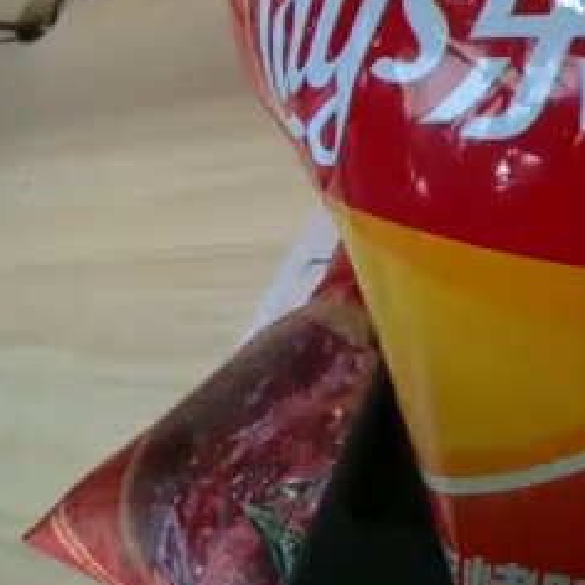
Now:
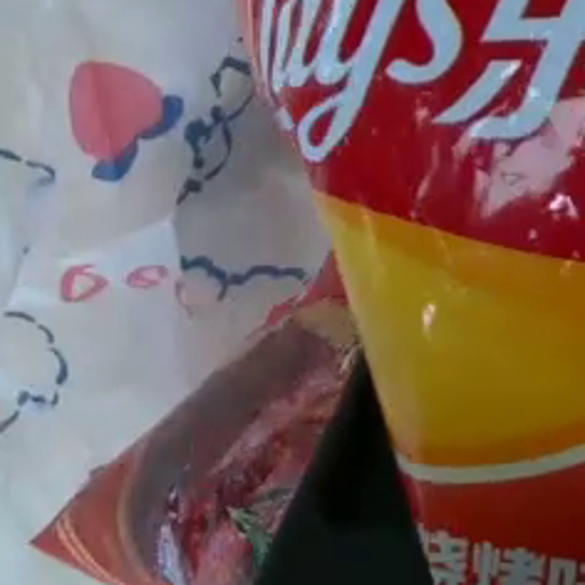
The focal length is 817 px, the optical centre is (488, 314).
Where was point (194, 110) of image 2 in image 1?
hidden
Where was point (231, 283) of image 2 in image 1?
hidden
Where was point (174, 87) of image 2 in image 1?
hidden
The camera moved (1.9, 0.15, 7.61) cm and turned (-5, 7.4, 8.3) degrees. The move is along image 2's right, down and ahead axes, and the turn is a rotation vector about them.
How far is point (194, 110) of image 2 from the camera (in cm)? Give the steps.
In image 1: hidden, so can't triangulate
Estimated depth ≈ 20.0 cm
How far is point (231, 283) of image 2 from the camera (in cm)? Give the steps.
In image 1: hidden, so can't triangulate
Estimated depth ≈ 21.5 cm
